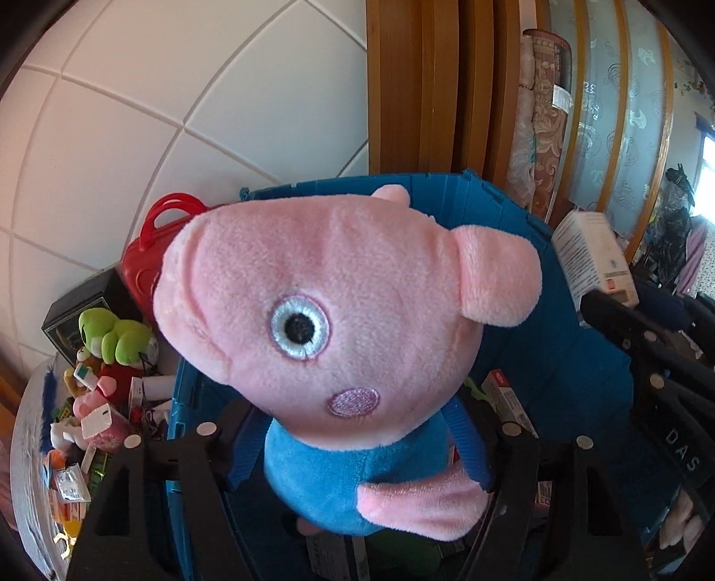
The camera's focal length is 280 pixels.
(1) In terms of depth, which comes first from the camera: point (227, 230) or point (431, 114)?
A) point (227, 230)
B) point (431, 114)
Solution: A
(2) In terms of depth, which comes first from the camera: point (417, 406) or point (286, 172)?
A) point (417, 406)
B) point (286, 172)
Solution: A
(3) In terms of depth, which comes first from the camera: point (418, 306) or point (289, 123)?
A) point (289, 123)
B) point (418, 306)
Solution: B
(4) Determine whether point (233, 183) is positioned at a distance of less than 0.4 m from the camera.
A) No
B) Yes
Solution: A
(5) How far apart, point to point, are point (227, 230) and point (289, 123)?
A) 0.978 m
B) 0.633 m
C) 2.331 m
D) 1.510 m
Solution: B
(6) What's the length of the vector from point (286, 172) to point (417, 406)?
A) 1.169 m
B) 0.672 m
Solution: B
